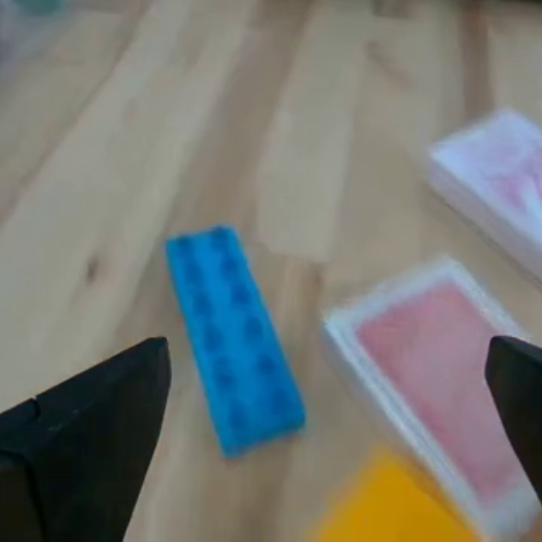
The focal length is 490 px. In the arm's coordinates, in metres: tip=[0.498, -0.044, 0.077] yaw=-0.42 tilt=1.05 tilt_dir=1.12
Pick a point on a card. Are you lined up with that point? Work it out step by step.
Card: at (440, 375)
Spot straight below the gripper: (312, 476)
Offset right in the picture ≈ 0.048 m
Offset up in the picture ≈ 0.034 m
Picture right, in the arm's axes = (cos(yaw), sin(yaw)) = (cos(-0.42), sin(-0.42)) = (0.913, -0.408)
Picture up, in the arm's axes = (-sin(yaw), cos(yaw)) = (0.408, 0.913)
Move = offset right * picture right + offset up * picture up = 0.048 * (0.913, -0.408) + 0.034 * (0.408, 0.913) = (0.058, 0.011) m
Goal = tip + move = (0.498, -0.044) + (0.058, 0.011) = (0.556, -0.033) m
Length of the move = sqrt(0.058^2 + 0.011^2) = 0.059 m
Lined up (within 0.02 m)? 0.059 >= 0.02, so no
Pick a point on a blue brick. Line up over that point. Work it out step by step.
Blue brick: at (234, 339)
Spot straight below the gripper: (312, 476)
Offset right in the picture ≈ -0.030 m
Offset up in the picture ≈ 0.047 m
Picture right, in the arm's axes = (cos(yaw), sin(yaw)) = (cos(-0.42), sin(-0.42)) = (0.913, -0.408)
Picture up, in the arm's axes = (-sin(yaw), cos(yaw)) = (0.408, 0.913)
Move = offset right * picture right + offset up * picture up = -0.030 * (0.913, -0.408) + 0.047 * (0.408, 0.913) = (-0.008, 0.055) m
Goal = tip + move = (0.498, -0.044) + (-0.008, 0.055) = (0.490, 0.011) m
Length of the move = sqrt((-0.008)^2 + 0.055^2) = 0.056 m
Lined up before moving (within 0.02 m)? 0.056 >= 0.02, so no
